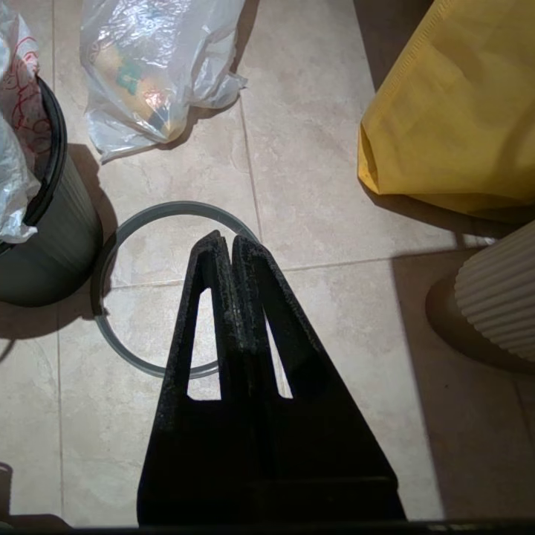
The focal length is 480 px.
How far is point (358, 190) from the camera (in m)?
0.701
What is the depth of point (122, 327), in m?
0.670
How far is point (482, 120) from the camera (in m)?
0.509
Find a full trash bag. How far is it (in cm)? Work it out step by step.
Pixel: (148, 67)
Opposite edges: (87, 80), (244, 80)
Size in pixels = 244 - 87 = 157 px
True size ≈ 23.7 cm
Distance = focal length · true size / size in pixels = 480 · 23.7 / 157 = 72.5 cm
